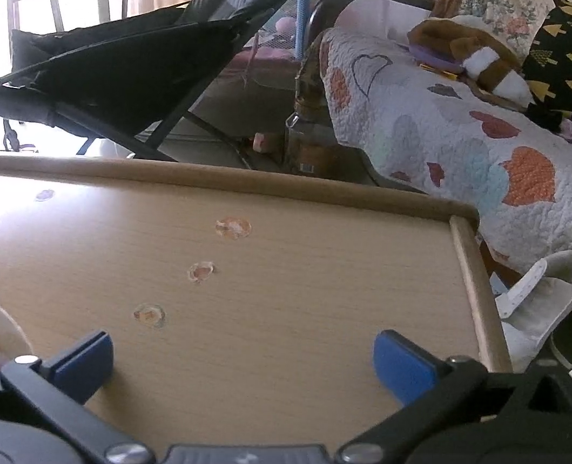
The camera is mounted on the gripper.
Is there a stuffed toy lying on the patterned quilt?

Yes, a brown and white stuffed toy is lying on the quilt.

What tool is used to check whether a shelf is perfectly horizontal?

A spirit level

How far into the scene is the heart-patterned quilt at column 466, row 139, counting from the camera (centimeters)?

60 centimetres

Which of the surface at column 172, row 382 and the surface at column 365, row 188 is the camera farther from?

The surface at column 365, row 188

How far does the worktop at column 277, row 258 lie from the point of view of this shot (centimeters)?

21 centimetres

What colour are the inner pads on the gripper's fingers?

Blue

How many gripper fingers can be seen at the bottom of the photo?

Two gripper fingers can be seen.

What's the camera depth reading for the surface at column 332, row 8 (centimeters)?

105 centimetres

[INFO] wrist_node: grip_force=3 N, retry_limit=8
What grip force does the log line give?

3 N

